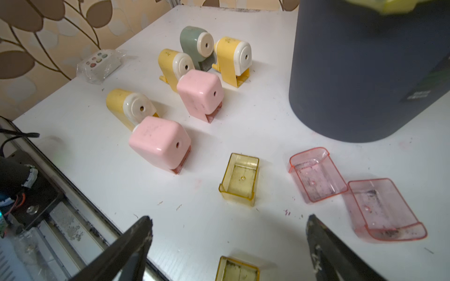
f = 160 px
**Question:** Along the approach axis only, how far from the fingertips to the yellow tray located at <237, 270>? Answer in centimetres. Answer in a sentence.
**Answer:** The forward offset of the yellow tray located at <237, 270> from the gripper's fingertips along the approach axis is 4cm.

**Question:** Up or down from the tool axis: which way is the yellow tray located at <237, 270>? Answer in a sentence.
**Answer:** In the end effector's frame, the vertical direction toward the yellow tray located at <237, 270> is down.

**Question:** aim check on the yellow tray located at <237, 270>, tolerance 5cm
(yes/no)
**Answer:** no

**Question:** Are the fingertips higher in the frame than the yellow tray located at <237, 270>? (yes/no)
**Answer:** Yes.

